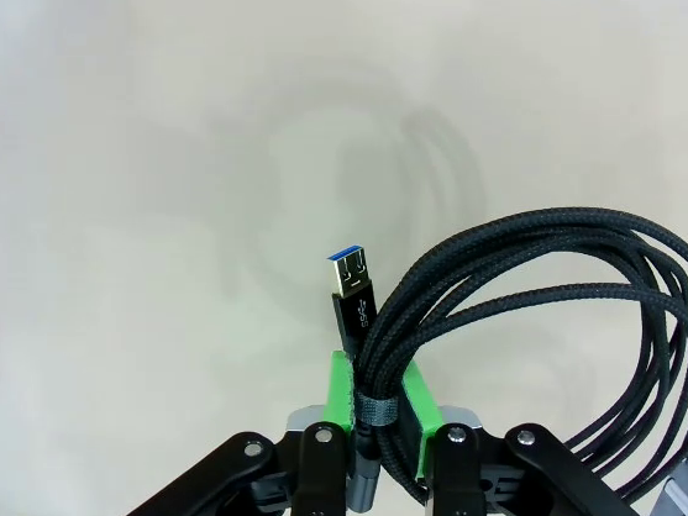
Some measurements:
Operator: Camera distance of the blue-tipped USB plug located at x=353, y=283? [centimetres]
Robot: Approximately 14.7 cm
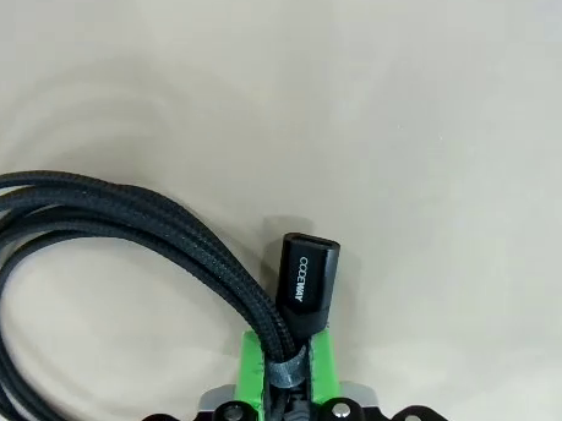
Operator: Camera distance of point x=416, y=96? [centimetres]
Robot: Approximately 13.6 cm
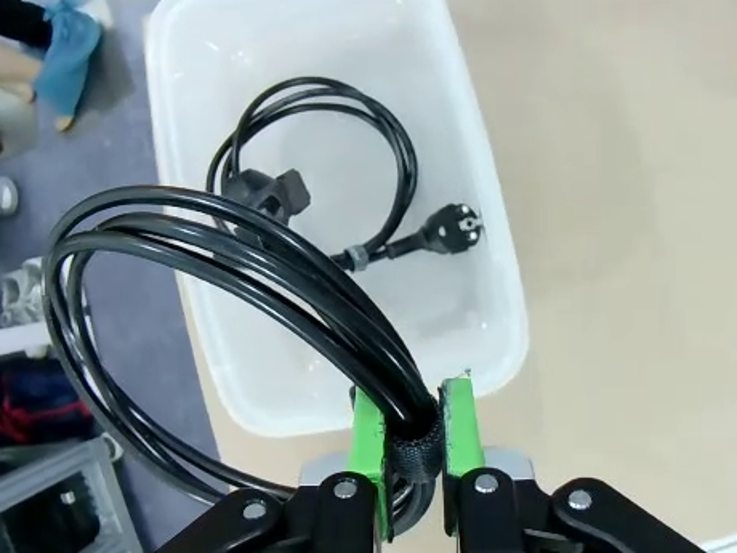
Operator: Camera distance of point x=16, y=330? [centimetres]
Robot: Approximately 129.5 cm
